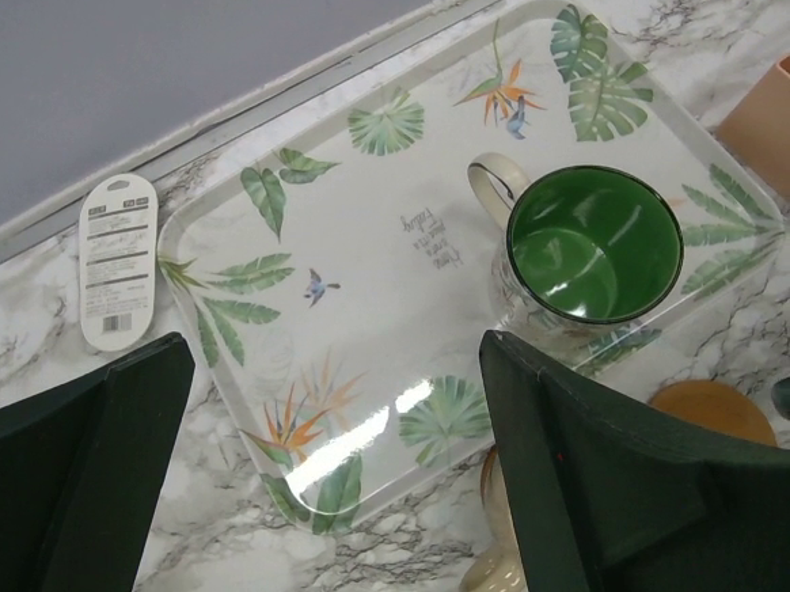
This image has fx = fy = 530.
the white tag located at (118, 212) distance to camera	489 millimetres
the green-inside cup L/R of the jaws	right
remaining end effector advance to the leaf-patterned tray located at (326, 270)	215 millimetres
